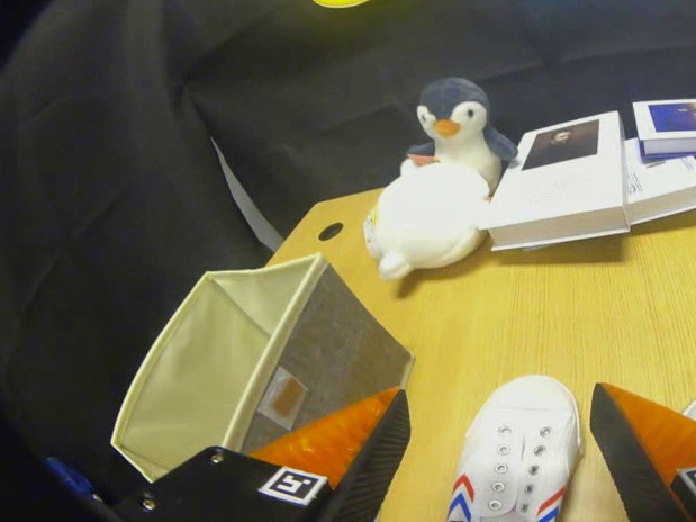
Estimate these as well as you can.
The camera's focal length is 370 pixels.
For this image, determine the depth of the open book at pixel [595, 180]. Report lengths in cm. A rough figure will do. 31
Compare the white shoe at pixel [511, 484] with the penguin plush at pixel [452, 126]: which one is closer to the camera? white shoe
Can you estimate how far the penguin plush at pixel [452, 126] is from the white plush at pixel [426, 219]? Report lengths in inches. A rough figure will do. 6
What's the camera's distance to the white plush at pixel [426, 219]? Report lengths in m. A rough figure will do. 0.42
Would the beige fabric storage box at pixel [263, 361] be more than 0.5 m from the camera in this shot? Nope
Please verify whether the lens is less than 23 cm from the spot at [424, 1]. Nope
